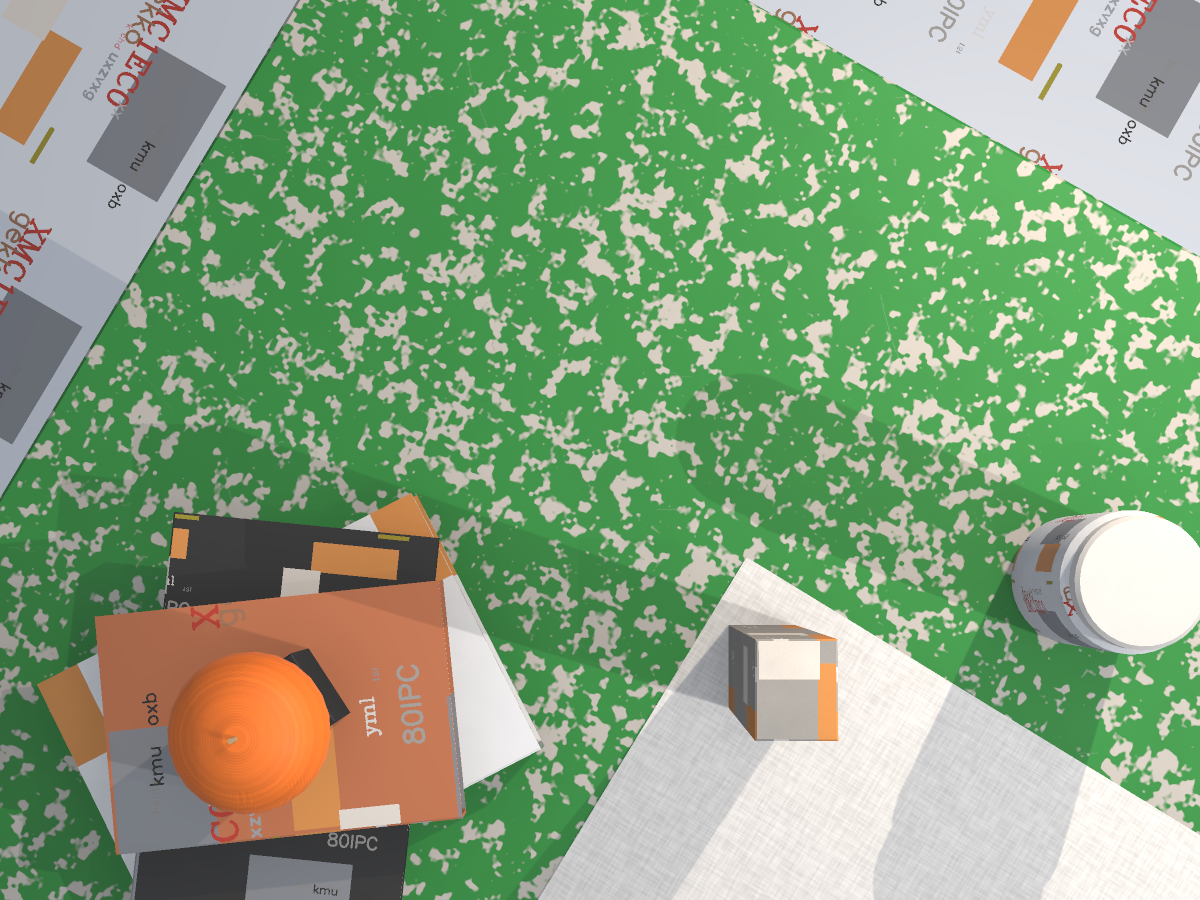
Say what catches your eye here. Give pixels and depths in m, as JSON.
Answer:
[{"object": "jar", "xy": [1109, 581], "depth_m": 0.886}, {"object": "box", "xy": [783, 682], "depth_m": 0.828}]

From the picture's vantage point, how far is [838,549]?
1023mm

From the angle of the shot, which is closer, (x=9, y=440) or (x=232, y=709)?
(x=232, y=709)

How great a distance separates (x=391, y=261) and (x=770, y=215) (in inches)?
8.15

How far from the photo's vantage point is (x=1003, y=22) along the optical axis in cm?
171.5

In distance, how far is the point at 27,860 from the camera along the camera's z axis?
101.6 cm

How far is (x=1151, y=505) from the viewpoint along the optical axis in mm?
1023

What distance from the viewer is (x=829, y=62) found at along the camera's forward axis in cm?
103.9

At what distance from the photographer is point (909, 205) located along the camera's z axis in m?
1.03

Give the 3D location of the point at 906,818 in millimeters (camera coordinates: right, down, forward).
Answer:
(163, 196, 1014)

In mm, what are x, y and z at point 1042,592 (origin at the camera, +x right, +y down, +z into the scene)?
(219, 71, 944)

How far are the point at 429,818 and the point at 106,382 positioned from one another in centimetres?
29.7

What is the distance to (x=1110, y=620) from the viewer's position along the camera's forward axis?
0.89m

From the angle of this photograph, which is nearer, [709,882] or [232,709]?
[232,709]

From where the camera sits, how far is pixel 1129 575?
0.89m

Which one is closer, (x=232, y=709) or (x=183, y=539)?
(x=232, y=709)

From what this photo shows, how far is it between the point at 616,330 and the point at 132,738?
1.080 feet

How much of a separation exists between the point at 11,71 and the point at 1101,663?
115.5 cm
